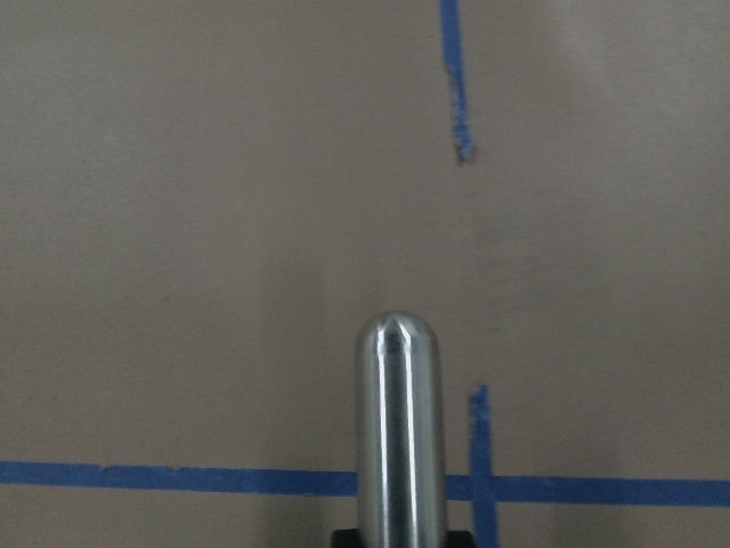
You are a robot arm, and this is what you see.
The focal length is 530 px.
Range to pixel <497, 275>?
The depth is 0.23 meters.

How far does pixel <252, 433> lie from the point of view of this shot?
Roughly 0.23 meters.

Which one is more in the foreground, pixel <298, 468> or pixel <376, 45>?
Going with pixel <298, 468>.

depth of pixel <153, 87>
It's 0.27 meters away.

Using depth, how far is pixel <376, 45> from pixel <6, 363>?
Straight line: 0.24 meters.

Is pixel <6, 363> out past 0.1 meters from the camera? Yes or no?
yes

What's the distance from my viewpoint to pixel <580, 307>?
That's 0.23 meters.

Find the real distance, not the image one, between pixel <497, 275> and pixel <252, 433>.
Approximately 0.13 meters.

